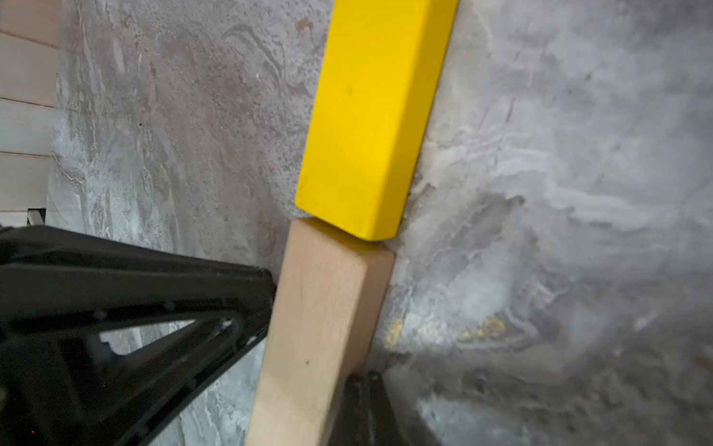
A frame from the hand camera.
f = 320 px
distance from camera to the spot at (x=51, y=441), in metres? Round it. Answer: 0.08 metres
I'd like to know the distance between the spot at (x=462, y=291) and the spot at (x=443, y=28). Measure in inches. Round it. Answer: 2 inches
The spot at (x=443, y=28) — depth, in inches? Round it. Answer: 3 inches
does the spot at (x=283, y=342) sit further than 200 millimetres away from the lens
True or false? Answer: false
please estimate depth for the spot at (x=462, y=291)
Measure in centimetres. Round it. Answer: 8 centimetres
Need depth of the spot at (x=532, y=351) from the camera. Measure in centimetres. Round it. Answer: 7 centimetres
